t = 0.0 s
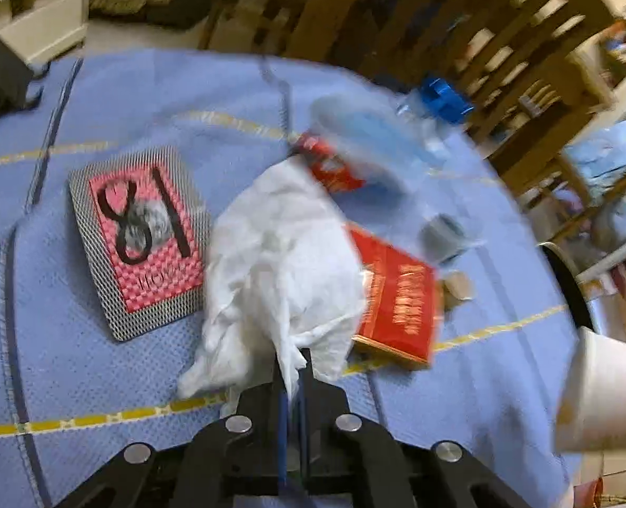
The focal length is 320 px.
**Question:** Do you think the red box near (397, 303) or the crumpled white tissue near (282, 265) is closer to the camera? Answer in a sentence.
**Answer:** The closer one is the crumpled white tissue.

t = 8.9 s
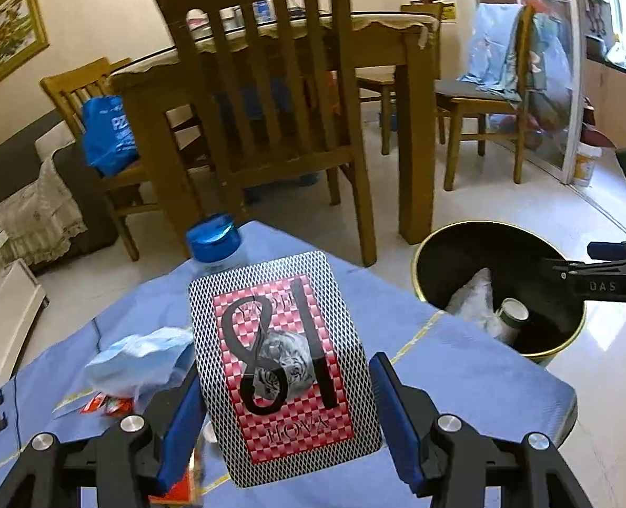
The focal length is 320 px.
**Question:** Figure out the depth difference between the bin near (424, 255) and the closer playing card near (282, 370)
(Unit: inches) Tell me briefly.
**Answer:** About 12.7 inches.

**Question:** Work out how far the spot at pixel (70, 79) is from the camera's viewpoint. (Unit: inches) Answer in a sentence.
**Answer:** The depth is 35.2 inches.

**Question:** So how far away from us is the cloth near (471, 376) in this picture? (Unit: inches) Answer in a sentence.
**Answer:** I'd say 9.0 inches.

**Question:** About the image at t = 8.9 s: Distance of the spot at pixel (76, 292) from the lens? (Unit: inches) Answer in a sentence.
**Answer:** I'd say 46.8 inches.

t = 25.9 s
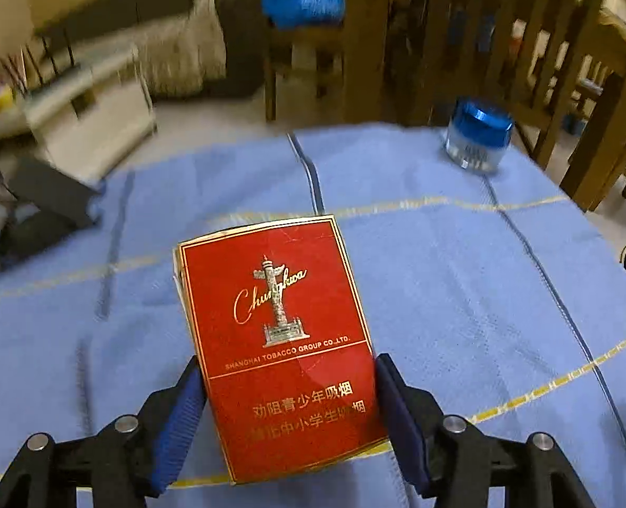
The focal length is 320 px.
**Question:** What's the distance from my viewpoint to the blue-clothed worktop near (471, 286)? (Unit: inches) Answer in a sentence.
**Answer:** The camera is 7.8 inches from the blue-clothed worktop near (471, 286).

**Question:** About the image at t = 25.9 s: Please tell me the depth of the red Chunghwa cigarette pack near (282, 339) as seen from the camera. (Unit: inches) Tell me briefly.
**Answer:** 4.2 inches from the camera.

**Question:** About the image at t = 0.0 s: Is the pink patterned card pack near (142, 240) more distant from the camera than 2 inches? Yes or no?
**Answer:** yes

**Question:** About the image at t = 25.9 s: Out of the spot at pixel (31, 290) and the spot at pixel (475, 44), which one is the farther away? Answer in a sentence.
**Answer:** The spot at pixel (475, 44) lies farther out.

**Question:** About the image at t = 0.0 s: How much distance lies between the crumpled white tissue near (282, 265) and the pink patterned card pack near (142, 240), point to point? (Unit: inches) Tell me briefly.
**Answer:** ~2.3 inches

